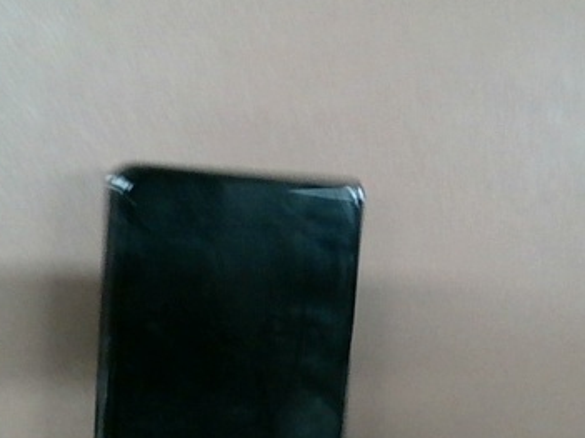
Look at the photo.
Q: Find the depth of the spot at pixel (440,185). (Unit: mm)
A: 199 mm
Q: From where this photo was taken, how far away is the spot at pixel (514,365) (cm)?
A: 21.4 cm
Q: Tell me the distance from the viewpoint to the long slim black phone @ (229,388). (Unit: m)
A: 0.144 m
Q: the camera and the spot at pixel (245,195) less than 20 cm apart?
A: yes
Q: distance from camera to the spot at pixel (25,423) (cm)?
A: 17.2 cm
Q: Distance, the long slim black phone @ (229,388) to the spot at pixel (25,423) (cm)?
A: 6.8 cm
